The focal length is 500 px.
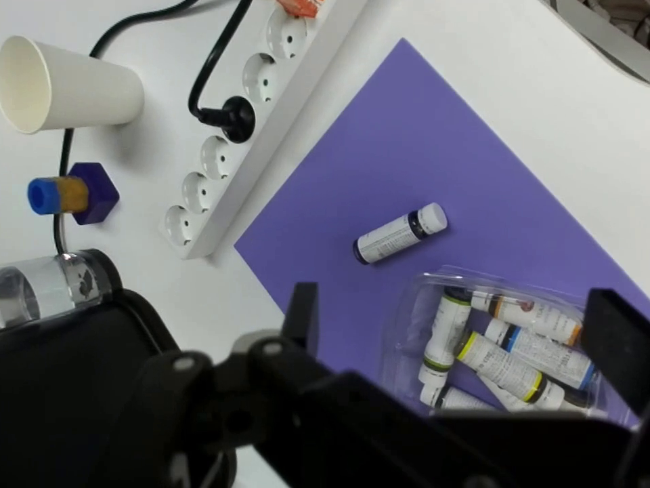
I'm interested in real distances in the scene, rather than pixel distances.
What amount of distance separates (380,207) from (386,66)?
0.375 feet

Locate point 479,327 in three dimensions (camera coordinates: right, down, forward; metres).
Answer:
(0.123, 0.066, 0.386)

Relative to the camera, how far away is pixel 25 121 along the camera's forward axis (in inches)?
19.70

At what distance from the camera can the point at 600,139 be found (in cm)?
32.5

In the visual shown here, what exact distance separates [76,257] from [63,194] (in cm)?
9.1

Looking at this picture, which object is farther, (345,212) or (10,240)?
(10,240)

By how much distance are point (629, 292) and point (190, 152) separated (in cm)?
42.5

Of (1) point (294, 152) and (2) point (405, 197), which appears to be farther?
(1) point (294, 152)

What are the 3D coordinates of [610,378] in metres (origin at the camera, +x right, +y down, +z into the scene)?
(0.083, 0.039, 0.138)

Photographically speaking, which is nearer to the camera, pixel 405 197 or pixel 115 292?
pixel 405 197

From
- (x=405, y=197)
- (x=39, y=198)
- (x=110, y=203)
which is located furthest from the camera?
(x=110, y=203)

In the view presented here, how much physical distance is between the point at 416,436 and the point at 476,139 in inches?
12.85

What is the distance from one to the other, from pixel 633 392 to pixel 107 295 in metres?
0.605

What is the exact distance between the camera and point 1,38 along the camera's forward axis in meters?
0.679

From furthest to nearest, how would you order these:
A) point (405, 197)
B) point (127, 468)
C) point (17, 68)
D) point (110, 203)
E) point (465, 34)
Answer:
point (110, 203) → point (17, 68) → point (405, 197) → point (465, 34) → point (127, 468)

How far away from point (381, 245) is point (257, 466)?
31.4 cm

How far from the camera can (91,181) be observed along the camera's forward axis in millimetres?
597

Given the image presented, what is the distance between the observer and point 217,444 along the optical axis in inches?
4.51

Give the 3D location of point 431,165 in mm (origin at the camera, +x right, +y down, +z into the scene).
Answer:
(85, -63, 392)

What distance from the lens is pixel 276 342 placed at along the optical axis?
11.7cm

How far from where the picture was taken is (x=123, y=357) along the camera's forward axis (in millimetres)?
571

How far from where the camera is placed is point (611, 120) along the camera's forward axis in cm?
31.9

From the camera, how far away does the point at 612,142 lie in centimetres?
32.1
